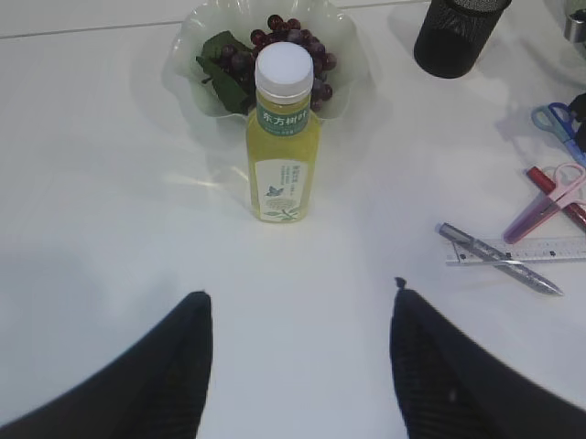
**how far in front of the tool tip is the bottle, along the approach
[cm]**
23.2 centimeters

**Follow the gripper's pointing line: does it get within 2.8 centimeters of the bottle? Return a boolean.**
True

